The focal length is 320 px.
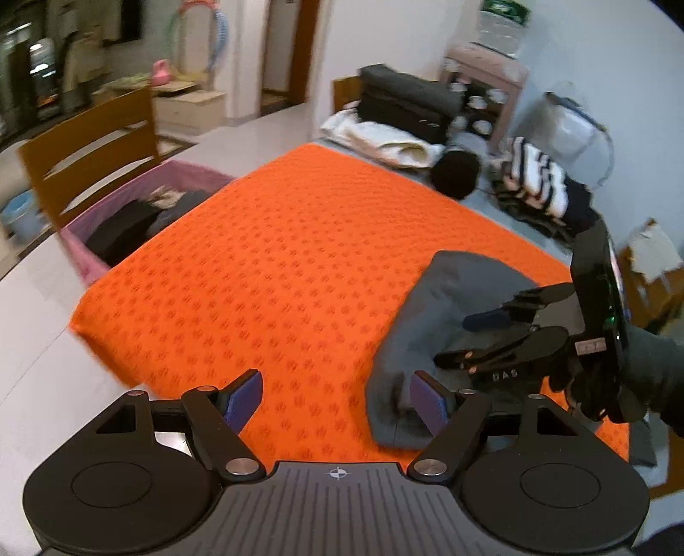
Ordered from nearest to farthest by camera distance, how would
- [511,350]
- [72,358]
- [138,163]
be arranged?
[511,350] → [138,163] → [72,358]

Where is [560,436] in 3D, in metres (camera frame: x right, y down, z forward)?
(0.057, 0.036, 0.061)

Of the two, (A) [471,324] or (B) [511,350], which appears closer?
(B) [511,350]

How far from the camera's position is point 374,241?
47.8cm

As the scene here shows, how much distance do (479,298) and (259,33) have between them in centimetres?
301.0

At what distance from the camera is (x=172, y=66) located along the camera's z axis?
2.303 metres

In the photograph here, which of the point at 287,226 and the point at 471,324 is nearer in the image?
the point at 471,324

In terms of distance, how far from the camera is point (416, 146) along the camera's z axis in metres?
0.627

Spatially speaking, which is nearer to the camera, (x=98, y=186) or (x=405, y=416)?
(x=405, y=416)

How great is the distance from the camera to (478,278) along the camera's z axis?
1.224 ft

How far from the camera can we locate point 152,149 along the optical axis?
2.466 feet

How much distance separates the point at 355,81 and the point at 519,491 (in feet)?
3.481

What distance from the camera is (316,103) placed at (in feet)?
4.361

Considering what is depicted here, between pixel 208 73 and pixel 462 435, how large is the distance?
3263 millimetres

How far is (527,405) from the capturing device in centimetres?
8.0

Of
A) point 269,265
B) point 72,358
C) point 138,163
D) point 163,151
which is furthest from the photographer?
point 163,151

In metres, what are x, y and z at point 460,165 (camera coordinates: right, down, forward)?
(0.259, -0.271, 0.592)

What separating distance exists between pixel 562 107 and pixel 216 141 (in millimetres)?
2495

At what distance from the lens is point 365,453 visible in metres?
0.274

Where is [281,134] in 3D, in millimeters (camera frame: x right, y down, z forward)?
(-490, -1414, 2531)

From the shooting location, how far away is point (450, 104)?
1.987ft

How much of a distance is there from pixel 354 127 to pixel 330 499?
764mm

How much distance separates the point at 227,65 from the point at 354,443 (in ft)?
9.875
